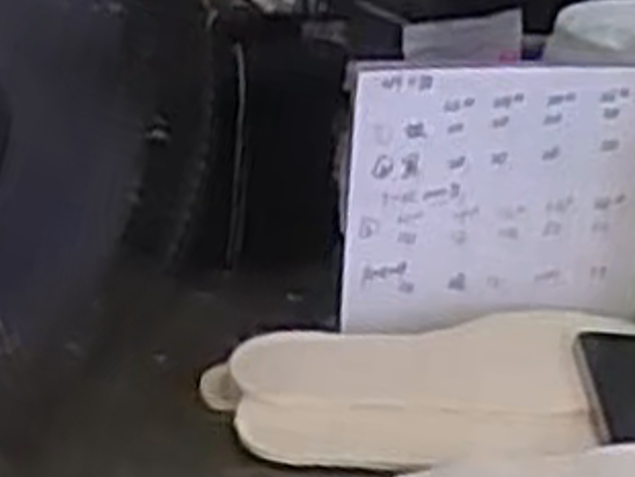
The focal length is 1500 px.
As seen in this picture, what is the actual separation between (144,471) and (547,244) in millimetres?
322

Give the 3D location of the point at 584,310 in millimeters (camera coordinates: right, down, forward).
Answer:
(176, 48, 1000)

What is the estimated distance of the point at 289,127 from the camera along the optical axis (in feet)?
3.773

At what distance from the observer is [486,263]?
3.277 ft

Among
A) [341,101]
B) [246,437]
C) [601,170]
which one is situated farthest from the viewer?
[341,101]

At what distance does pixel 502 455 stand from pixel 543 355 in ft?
0.389

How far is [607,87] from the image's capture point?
960 mm

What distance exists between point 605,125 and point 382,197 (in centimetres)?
14.9

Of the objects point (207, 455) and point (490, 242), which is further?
point (490, 242)

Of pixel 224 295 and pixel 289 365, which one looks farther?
pixel 224 295

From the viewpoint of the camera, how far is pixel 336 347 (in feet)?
3.070

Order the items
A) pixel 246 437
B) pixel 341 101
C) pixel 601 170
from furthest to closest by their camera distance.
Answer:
pixel 341 101 > pixel 601 170 > pixel 246 437

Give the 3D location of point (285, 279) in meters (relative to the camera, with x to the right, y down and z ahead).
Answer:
(-0.024, 0.030, 1.107)

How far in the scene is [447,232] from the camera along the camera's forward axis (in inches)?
39.19

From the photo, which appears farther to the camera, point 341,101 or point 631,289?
point 341,101

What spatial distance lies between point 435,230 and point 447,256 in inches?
0.85

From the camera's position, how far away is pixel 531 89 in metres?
0.959

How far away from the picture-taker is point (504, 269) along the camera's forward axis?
1.010 metres

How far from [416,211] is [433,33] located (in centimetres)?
31.3

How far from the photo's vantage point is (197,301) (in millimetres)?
1071

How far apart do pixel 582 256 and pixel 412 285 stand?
11.3cm

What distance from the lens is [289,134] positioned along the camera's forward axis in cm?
115.3

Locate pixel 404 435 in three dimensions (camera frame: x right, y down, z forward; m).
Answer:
(0.051, 0.116, 0.880)
